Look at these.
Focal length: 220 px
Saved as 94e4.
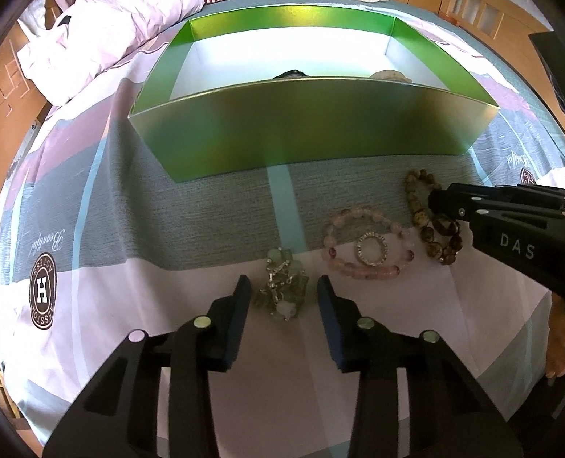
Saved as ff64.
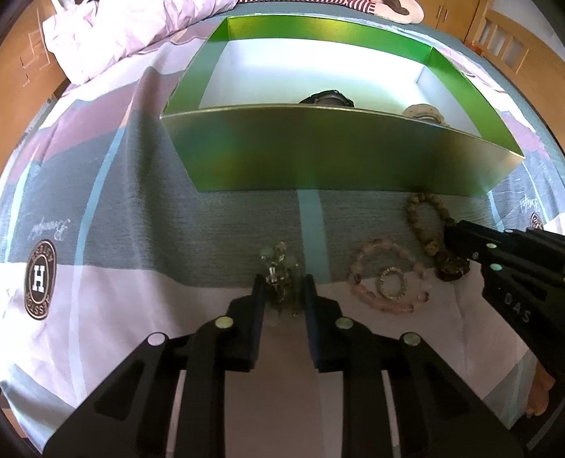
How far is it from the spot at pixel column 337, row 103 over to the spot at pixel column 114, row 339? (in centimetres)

25 cm.

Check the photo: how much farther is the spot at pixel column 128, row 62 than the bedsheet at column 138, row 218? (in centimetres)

14 cm.

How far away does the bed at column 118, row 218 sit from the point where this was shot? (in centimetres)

14 cm.

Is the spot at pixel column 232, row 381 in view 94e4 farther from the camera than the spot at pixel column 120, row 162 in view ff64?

Nope.

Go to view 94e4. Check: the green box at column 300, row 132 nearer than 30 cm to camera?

Yep.

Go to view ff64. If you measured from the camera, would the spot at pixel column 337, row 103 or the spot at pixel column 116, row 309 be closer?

The spot at pixel column 116, row 309.

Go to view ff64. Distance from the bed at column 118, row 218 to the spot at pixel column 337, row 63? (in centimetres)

30 cm.

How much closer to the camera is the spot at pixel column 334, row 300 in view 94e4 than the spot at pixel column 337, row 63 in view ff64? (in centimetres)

13 cm.

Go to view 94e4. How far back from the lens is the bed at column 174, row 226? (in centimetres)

14 cm.

